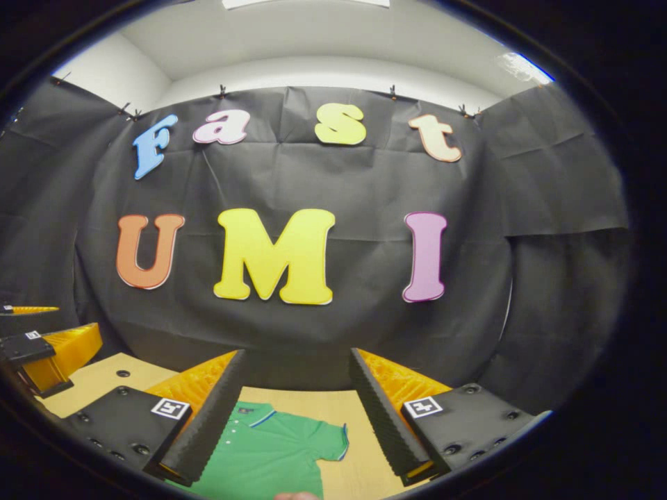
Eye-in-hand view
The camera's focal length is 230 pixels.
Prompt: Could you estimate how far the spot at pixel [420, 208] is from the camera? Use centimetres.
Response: 67.8 centimetres

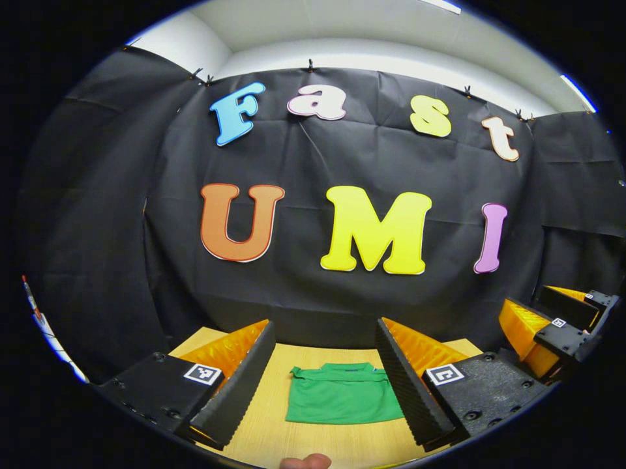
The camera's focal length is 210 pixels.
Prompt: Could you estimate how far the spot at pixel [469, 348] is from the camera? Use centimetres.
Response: 51.9 centimetres

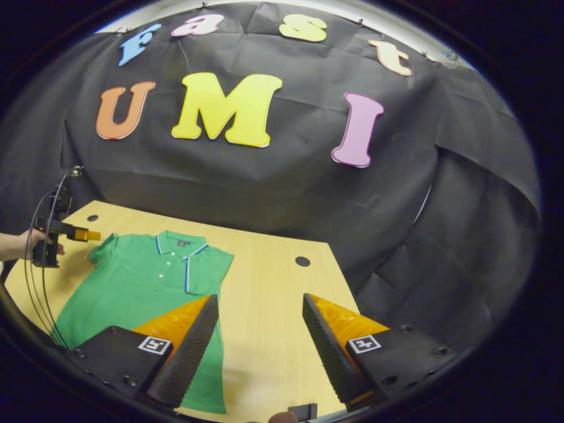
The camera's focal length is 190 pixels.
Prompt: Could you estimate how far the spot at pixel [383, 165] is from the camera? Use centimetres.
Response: 61.7 centimetres

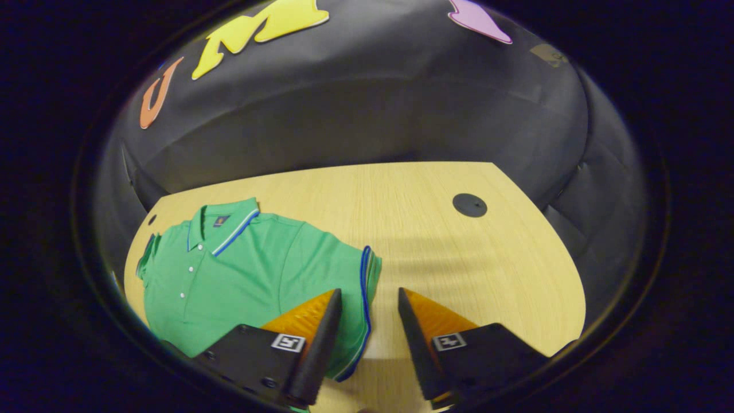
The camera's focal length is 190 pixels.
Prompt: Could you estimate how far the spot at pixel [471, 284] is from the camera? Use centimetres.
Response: 14.9 centimetres

